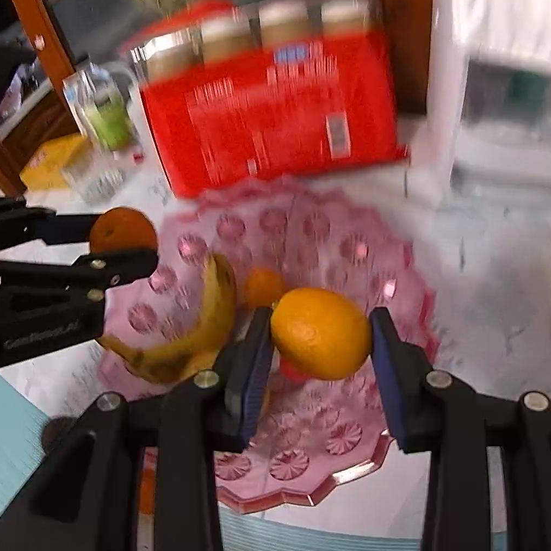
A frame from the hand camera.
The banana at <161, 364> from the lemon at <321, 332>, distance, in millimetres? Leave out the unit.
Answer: 191
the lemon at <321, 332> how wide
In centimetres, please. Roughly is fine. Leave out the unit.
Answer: 3
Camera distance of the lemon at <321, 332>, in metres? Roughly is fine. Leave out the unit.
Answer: 0.10
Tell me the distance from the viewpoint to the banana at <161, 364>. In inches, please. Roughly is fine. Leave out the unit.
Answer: 9
